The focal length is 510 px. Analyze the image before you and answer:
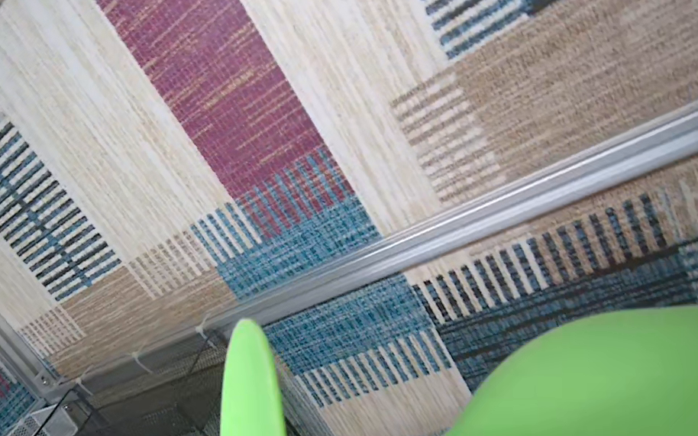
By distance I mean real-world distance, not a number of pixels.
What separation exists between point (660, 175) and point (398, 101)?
25.0 centimetres

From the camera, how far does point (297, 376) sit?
2.340ft

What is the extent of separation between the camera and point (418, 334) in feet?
2.127

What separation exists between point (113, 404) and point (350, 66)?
0.604 m

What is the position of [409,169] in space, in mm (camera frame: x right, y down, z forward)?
(59, -45, 557)

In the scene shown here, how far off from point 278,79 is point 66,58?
24.6 centimetres

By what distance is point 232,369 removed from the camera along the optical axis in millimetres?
131

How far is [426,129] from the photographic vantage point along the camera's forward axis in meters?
0.536

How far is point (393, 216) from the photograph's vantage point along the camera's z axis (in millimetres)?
583

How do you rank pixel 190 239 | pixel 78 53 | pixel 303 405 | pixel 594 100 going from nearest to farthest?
pixel 594 100, pixel 78 53, pixel 190 239, pixel 303 405

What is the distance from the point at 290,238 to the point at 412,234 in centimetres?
15.6

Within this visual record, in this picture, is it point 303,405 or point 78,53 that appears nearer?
point 78,53

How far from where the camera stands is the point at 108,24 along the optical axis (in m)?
0.534

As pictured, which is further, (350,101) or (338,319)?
(338,319)

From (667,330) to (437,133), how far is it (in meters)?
0.403

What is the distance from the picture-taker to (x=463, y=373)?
658mm

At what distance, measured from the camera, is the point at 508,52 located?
1.625 feet

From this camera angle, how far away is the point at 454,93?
0.518 meters

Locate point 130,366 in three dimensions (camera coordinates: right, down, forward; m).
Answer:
(-0.321, 0.204, 0.708)

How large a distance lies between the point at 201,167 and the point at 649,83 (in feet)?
1.449

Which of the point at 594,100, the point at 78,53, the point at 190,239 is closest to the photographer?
the point at 594,100

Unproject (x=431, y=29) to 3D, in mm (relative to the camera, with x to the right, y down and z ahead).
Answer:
(70, -157, 496)

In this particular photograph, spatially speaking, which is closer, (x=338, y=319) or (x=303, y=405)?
(x=338, y=319)
